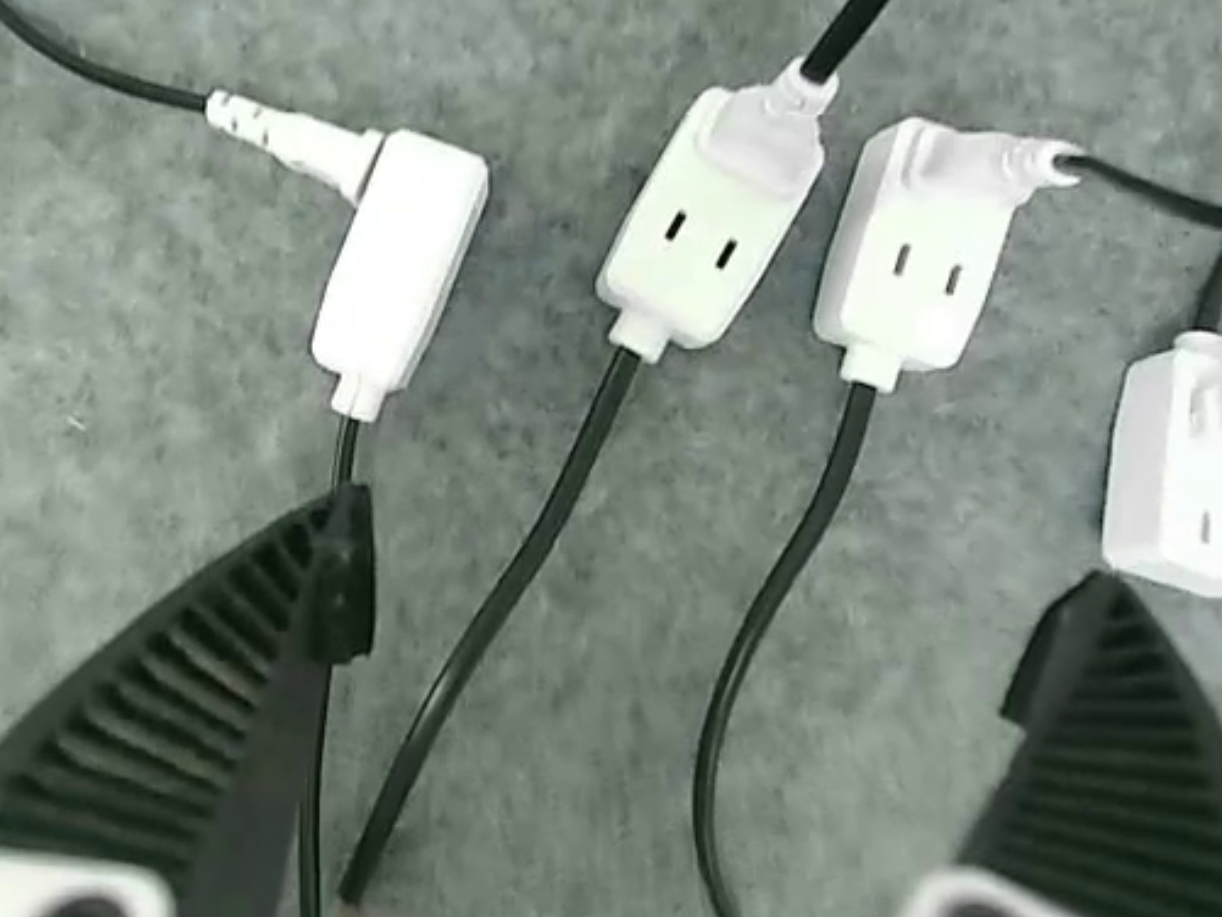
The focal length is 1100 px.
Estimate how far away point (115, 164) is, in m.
0.238
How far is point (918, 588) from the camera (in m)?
0.247
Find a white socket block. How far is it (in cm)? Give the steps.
Location: (425, 196)
Edges: (340, 410), (445, 144)
Apparent span = √((445 − 340)² + (410 − 144)²) = 286 px
Real span ≈ 5.6 cm
Distance = focal length × real span / apparent span = 1100 × 5.6 / 286 = 21.5 cm
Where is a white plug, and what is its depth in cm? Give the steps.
Location: (932, 201)
Edges: (844, 356), (991, 132)
Apparent span = √((991 − 844)² + (356 − 132)²) = 268 px
Real span ≈ 5.4 cm
Distance = focal length × real span / apparent span = 1100 × 5.4 / 268 = 22.2 cm
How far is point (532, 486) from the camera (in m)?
0.241
